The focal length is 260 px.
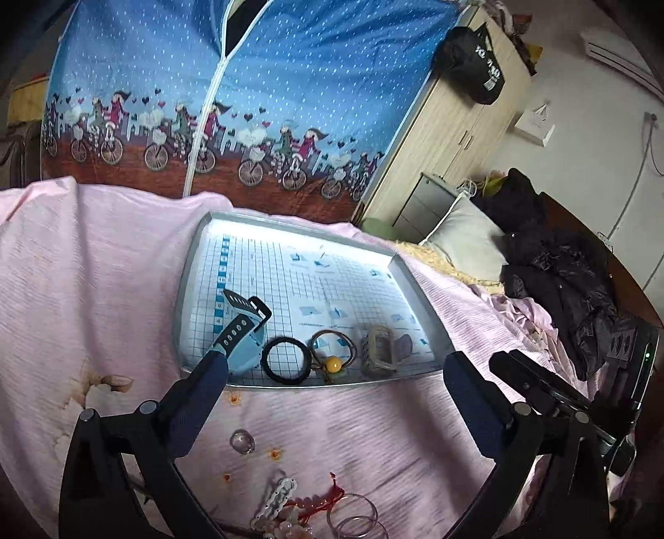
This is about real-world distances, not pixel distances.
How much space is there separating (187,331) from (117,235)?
18.8 centimetres

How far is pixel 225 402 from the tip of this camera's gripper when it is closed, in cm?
14.2

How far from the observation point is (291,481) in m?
0.16

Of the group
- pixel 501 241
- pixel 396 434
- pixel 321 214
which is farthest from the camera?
pixel 321 214

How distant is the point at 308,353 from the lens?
10.73 inches

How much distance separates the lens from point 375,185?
119.8cm

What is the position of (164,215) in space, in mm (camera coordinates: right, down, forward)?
(-264, -100, 326)

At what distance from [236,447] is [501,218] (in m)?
1.16

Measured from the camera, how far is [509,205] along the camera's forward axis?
3.060ft

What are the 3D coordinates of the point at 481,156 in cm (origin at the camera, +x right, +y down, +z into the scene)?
(90.6, -75.4, 124.2)

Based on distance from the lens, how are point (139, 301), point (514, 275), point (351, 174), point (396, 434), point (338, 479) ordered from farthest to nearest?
1. point (351, 174)
2. point (514, 275)
3. point (396, 434)
4. point (139, 301)
5. point (338, 479)

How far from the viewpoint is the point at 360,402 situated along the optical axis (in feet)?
0.84

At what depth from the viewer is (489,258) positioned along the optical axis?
31.53 inches

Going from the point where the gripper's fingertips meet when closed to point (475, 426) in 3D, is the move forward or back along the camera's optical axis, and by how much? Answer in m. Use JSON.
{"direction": "back", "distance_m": 0.061}

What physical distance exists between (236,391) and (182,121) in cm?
85.5

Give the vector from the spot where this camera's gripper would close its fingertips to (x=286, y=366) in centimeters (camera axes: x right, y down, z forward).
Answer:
(-4.9, 5.6, 12.2)

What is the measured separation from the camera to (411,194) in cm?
128.6

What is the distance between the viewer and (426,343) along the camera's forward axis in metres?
0.38

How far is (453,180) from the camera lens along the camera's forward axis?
4.284ft

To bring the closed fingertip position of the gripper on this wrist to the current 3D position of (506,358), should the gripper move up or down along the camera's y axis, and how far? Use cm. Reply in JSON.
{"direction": "down", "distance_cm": 2.5}

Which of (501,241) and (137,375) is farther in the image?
(501,241)

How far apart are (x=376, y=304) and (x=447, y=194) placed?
0.96 meters

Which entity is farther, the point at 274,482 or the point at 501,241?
the point at 501,241

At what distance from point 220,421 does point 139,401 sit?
7.6cm

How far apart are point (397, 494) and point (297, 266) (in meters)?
0.33

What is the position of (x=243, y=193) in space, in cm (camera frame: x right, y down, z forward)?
(-34.7, -33.3, 90.4)

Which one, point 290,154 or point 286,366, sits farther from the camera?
point 290,154
